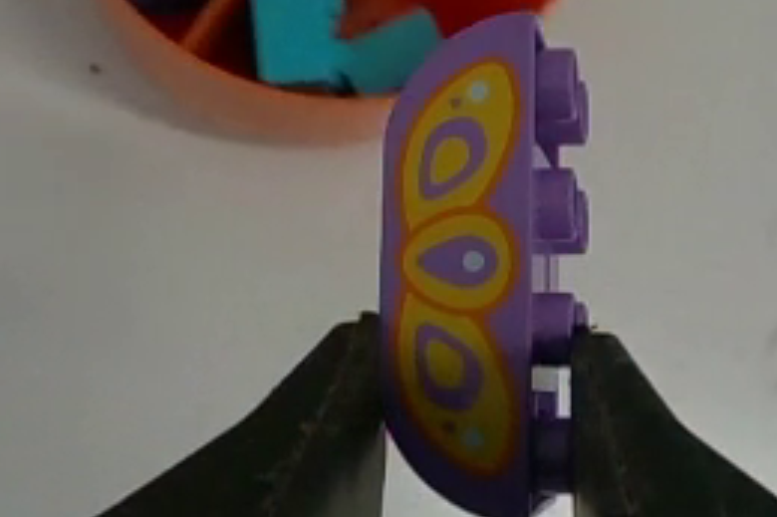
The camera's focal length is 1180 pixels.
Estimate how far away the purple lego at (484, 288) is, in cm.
13.9
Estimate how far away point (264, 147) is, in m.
0.39
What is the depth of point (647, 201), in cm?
42.8
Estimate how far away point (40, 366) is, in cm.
36.5
